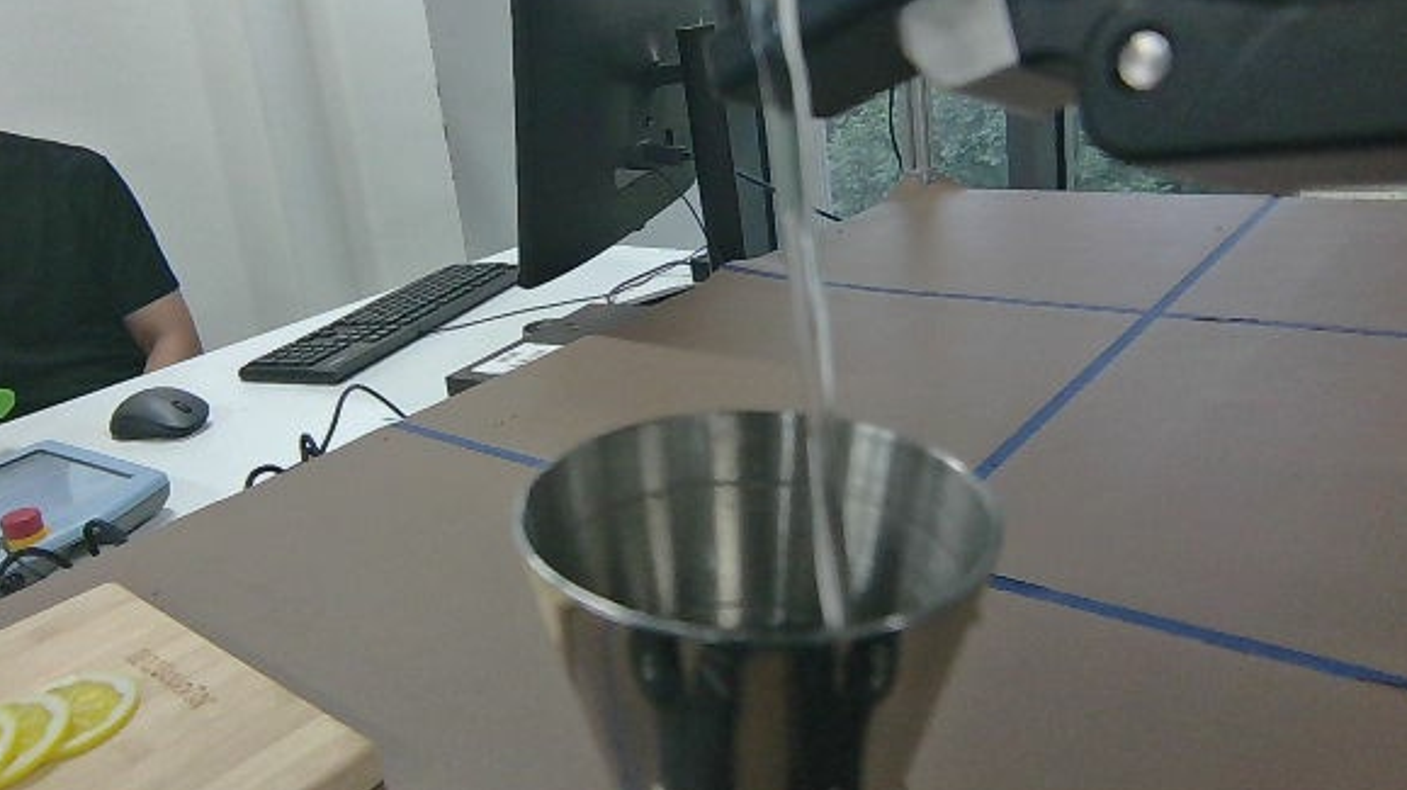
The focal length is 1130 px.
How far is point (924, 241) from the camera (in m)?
1.127
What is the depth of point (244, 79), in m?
2.623
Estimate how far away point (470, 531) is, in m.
0.627
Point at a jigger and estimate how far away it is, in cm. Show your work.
Pixel: (756, 730)
Opposite edges: (552, 638), (961, 638)
Apparent size = 961 - 552 = 409 px
Actual size ≈ 6.3 cm
Depth = focal length · actual size / apparent size = 1130 · 6.3 / 409 = 17.4 cm
